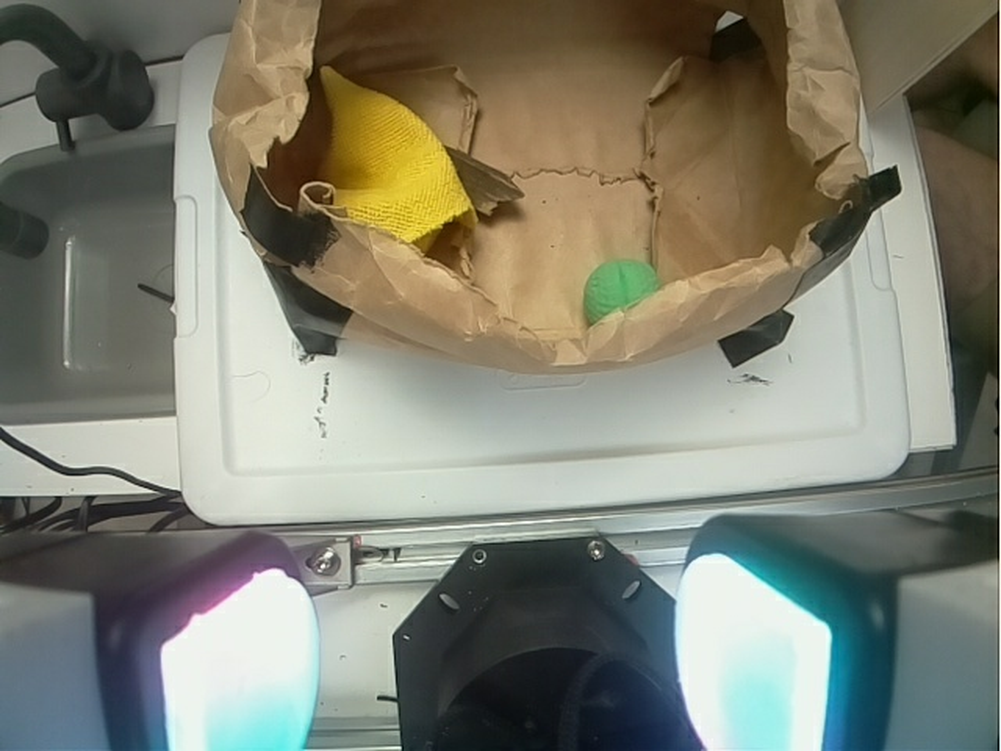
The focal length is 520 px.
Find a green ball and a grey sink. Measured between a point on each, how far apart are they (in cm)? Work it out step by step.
Green ball: pixel (621, 288), depth ≈ 25.1 cm
Grey sink: pixel (86, 299), depth ≈ 37.3 cm
Gap across the image ≈ 36.7 cm
Depth gap = 37.3 - 25.1 = 12.2 cm
Total distance = sqrt(gap across the image^2 + depth gap^2) = sqrt(36.7^2 + 12.2^2) = 38.7 cm
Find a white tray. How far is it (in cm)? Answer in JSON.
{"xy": [516, 446], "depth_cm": 28.4}
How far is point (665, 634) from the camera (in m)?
0.255
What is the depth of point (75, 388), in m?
0.362
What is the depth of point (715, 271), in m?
0.159
